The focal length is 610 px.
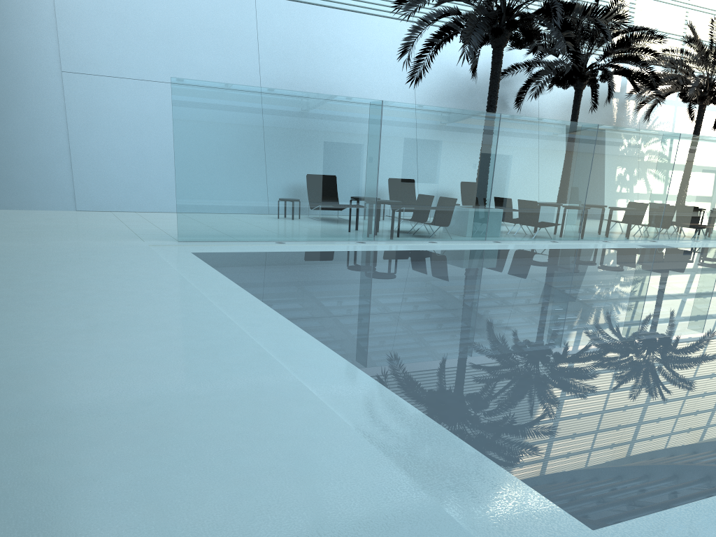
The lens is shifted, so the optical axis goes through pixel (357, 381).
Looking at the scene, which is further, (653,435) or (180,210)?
(180,210)

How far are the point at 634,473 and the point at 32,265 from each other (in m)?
7.63

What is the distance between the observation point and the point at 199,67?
16.1 metres

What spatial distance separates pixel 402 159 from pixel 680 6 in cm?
1922

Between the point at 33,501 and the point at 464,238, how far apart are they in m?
12.0

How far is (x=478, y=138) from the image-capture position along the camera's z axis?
42.1 ft

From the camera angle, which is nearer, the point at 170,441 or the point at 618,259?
the point at 170,441

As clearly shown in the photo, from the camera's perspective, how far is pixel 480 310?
23.1ft

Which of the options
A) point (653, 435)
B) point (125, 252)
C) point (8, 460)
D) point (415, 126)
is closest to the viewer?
point (8, 460)

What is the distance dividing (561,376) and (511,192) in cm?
990

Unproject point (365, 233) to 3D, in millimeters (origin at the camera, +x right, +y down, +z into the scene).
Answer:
(149, -3020, 12378)

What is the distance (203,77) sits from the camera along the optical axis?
53.2ft

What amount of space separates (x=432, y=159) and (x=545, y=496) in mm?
10802

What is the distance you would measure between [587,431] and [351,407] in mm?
1496

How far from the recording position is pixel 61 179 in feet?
49.3

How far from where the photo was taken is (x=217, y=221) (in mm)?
11015

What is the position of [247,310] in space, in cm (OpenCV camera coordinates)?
(-115, -75, 635)

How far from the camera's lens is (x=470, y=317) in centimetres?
664

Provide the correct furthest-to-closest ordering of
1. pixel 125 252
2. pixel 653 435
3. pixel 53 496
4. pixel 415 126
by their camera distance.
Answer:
pixel 415 126 > pixel 125 252 > pixel 653 435 > pixel 53 496

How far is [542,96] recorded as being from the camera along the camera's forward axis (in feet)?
69.5

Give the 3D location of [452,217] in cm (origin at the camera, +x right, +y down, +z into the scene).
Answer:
(203, -356, 1316)

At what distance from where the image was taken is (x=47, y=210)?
1491 centimetres

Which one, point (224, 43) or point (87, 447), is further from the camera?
point (224, 43)
